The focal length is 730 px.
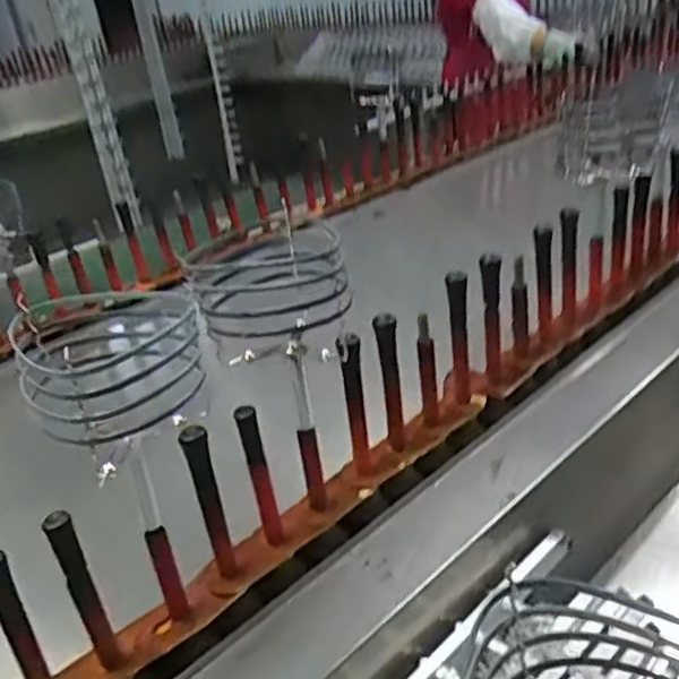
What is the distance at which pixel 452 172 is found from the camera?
1.59 meters

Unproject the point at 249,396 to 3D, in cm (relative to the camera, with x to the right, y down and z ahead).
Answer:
(-10.5, 6.7, 85.3)

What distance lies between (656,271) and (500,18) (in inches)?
56.92

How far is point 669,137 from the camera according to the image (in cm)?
91.7

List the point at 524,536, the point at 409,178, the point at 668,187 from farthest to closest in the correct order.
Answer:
1. the point at 409,178
2. the point at 668,187
3. the point at 524,536

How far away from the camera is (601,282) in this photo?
932 mm

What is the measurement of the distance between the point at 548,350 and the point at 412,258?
73.1 cm

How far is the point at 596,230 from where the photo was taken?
34.67 inches

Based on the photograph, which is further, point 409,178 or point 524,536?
point 409,178

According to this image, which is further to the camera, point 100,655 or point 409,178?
point 409,178

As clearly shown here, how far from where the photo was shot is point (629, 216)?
37.25 inches

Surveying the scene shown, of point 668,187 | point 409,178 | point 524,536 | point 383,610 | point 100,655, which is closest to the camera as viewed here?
point 100,655

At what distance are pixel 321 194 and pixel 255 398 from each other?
78.3 cm

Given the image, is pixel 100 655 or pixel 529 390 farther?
pixel 529 390

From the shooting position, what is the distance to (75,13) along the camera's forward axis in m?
2.26

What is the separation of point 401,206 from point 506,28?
1.00m

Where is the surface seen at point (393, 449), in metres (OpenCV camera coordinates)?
(0.052, 0.107, 0.709)

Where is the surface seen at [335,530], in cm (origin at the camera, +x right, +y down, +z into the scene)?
(-0.4, 17.7, 67.7)

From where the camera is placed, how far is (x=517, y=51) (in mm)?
2212

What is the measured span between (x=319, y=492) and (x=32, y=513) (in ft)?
1.65

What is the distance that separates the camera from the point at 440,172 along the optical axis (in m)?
1.58

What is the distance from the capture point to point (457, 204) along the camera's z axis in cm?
154.4

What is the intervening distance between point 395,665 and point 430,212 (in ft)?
3.55
